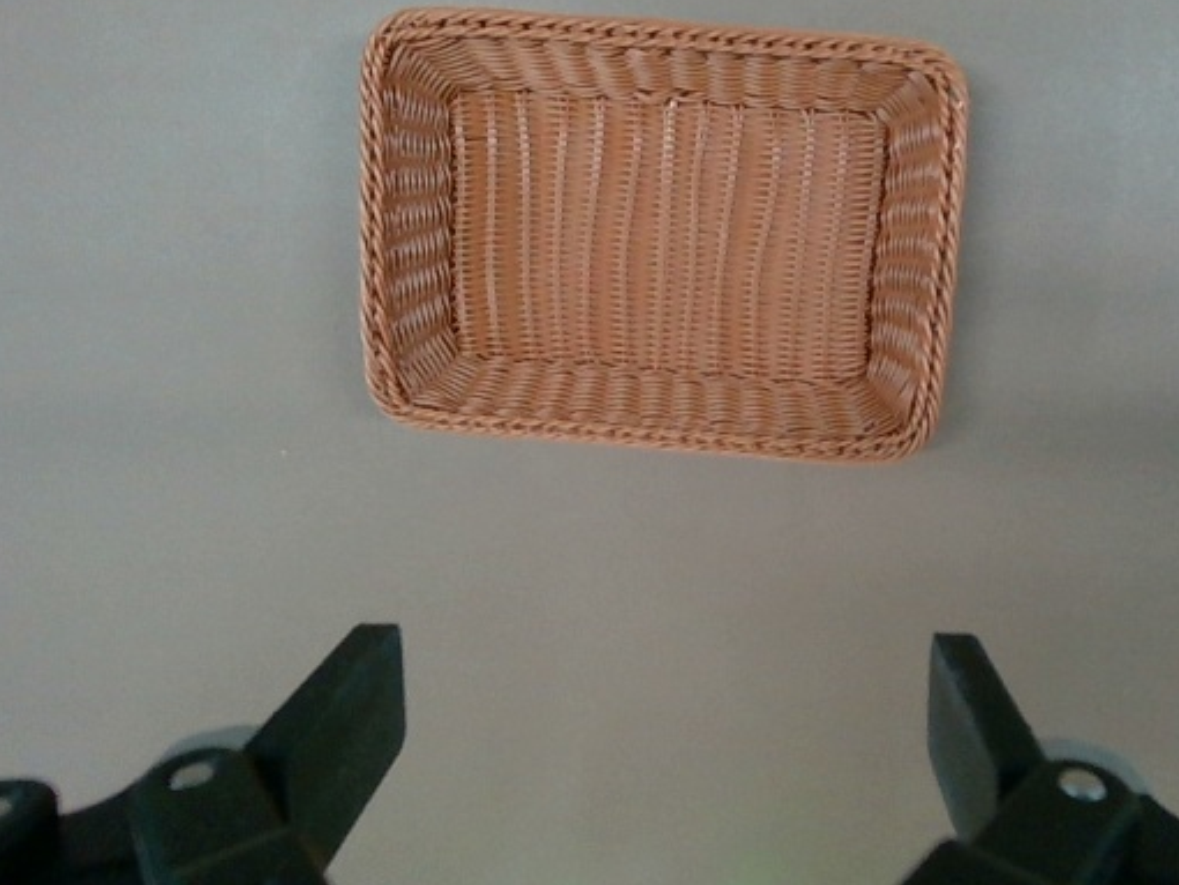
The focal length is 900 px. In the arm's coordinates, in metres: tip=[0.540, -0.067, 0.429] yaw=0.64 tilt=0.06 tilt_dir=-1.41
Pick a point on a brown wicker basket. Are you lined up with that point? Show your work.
Brown wicker basket: pixel (662, 234)
Going straight down, the gripper lands at: (726, 347)
Offset right in the image: about -0.040 m
Offset up in the image: about 0.073 m
Image right, in the arm's axes = (cos(yaw), sin(yaw)) = (cos(0.64), sin(0.64)) = (0.802, 0.597)
Image up, in the arm's axes = (-sin(yaw), cos(yaw)) = (-0.597, 0.802)
Move = offset right * image right + offset up * image up = -0.040 * (0.802, 0.597) + 0.073 * (-0.597, 0.802) = (-0.076, 0.035) m
Goal = tip + move = (0.540, -0.067) + (-0.076, 0.035) = (0.464, -0.032) m
Distance to move = sqrt((-0.076)^2 + 0.035^2) = 0.084 m
Lined up (within 0.02 m)? 0.084 >= 0.02, so no
